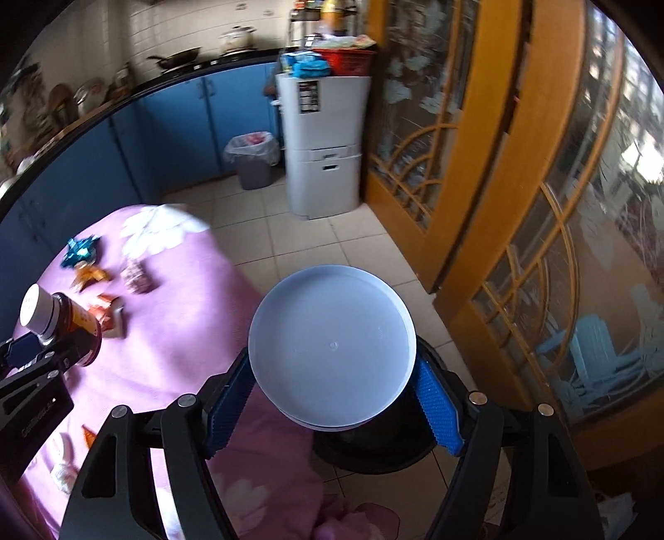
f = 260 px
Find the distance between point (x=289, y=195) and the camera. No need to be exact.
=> Roughly 1.24 meters from the viewpoint.
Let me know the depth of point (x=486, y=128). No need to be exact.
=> Roughly 0.47 meters from the viewpoint.
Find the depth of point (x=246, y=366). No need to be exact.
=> Approximately 0.10 meters.
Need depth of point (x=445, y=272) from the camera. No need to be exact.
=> Close to 0.88 meters.
